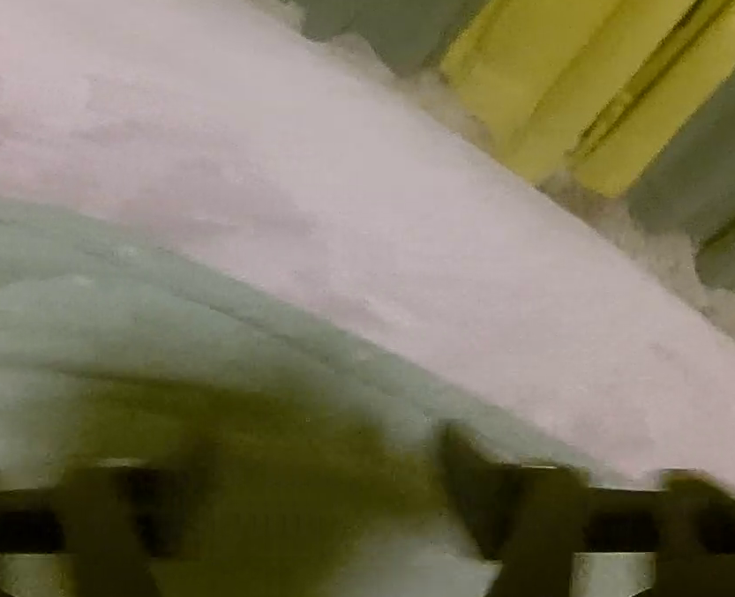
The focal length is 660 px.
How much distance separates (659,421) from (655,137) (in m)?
0.72

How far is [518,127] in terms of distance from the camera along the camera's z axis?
1.07 metres

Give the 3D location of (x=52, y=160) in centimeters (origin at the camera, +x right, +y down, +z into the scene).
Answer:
(-14.7, -6.5, 28.0)

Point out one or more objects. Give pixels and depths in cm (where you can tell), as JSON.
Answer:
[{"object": "pink blanket", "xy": [56, 89], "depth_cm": 29.3}, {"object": "white fluffy rug", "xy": [664, 262]}]

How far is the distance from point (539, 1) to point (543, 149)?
24.2cm

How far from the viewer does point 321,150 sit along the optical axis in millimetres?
338

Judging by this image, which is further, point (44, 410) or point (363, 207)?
point (363, 207)

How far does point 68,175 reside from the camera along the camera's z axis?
0.28 metres

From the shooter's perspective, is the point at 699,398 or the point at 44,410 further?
the point at 699,398

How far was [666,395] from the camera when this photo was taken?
0.36 metres

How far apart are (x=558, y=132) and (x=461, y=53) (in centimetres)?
20.6

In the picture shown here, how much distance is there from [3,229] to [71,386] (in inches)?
2.44

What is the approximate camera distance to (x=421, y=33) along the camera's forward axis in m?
1.02

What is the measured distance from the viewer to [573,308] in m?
0.36

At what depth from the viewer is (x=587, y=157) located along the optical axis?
1.03 metres

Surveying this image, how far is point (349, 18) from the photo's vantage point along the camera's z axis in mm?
1047

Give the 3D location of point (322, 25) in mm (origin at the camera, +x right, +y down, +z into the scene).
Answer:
(-71, -459, 1043)

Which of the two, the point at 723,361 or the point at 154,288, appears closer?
the point at 154,288
